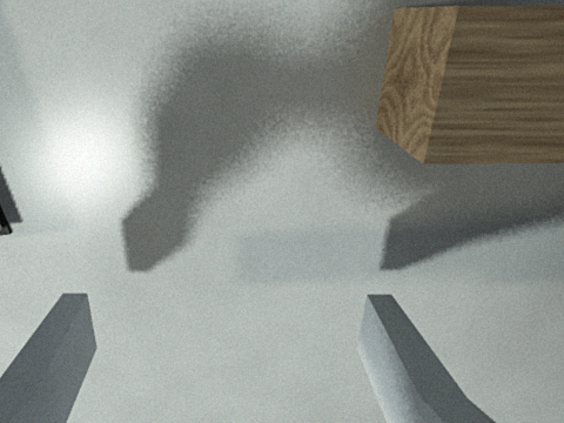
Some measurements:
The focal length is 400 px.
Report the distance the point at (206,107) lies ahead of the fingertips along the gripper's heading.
about 0.8 in
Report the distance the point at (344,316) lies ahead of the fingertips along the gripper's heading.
about 0.9 in
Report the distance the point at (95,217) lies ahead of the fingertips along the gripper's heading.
about 0.9 in
